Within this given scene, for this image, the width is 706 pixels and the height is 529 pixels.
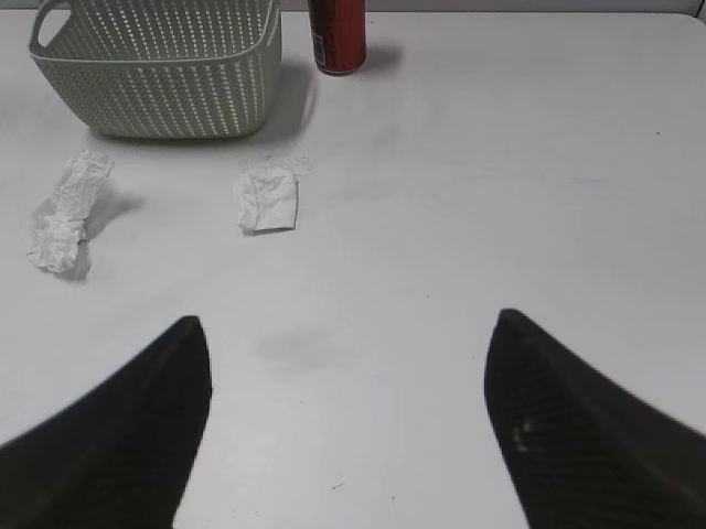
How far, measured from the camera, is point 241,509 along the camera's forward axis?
298 mm

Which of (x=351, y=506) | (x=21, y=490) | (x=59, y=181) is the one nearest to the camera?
(x=21, y=490)

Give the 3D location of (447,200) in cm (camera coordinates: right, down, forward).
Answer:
(7.5, -3.6, 44.2)

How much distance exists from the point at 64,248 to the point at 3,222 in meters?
0.093

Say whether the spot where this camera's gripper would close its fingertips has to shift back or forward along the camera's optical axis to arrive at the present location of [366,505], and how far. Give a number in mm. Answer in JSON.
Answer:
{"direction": "forward", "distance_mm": 174}

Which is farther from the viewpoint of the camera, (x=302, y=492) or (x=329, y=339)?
(x=329, y=339)

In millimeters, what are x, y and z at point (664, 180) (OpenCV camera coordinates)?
(250, -52, 442)

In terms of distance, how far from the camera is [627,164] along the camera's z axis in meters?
0.456

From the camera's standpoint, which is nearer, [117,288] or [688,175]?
[117,288]

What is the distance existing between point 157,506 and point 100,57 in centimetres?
56.4

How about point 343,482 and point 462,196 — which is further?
point 462,196

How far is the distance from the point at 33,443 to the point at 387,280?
32.6 centimetres

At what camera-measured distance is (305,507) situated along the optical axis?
0.972 ft

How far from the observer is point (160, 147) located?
1.666ft

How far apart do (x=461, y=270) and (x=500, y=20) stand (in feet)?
1.198

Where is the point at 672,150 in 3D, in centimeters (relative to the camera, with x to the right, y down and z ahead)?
(26.9, -8.0, 46.4)

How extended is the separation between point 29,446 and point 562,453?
0.253ft

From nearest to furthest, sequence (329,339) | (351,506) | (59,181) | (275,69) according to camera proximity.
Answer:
1. (351,506)
2. (329,339)
3. (59,181)
4. (275,69)

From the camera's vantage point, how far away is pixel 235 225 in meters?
0.438

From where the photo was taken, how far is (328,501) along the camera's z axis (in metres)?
0.298

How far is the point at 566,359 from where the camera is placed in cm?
9.6

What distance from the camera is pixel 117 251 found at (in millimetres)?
426

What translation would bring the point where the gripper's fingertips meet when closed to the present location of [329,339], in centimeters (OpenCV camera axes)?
(-1.6, 3.9, 24.2)

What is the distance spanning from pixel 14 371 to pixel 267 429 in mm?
179

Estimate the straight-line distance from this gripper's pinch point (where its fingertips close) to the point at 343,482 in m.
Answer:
0.212

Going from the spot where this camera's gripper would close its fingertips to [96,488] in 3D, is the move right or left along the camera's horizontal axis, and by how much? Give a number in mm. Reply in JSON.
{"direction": "left", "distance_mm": 32}

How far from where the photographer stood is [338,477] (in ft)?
1.003
